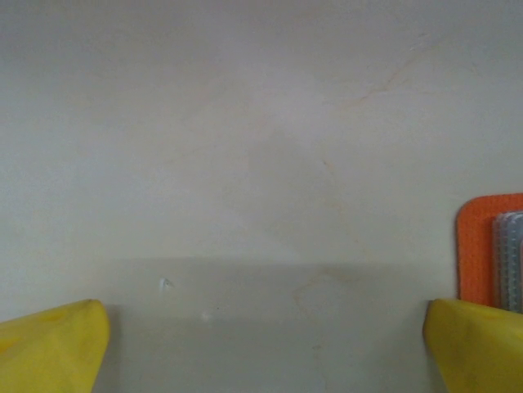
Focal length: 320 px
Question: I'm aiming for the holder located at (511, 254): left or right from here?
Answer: My answer: right.

